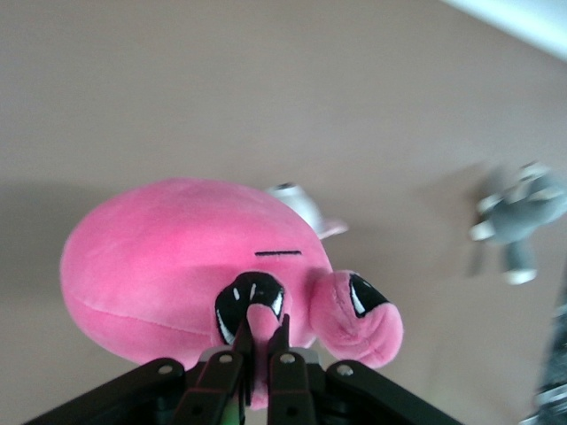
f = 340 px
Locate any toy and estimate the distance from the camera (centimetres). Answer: (159, 266), 17.8cm
